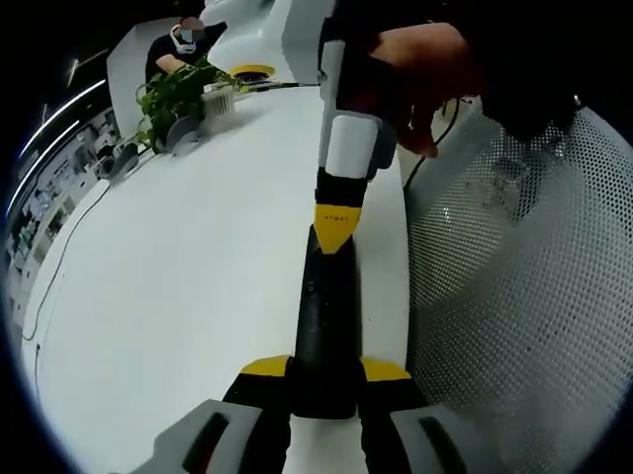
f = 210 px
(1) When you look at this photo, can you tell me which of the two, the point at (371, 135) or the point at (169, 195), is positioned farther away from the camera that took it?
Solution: The point at (169, 195)
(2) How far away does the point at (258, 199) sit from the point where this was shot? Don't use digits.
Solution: Nine inches
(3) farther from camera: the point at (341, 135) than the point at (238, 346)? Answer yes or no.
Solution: No
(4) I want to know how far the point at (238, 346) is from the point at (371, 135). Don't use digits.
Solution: Six inches
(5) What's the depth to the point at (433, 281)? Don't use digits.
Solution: Six inches
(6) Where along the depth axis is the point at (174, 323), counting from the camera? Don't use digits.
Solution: Five inches
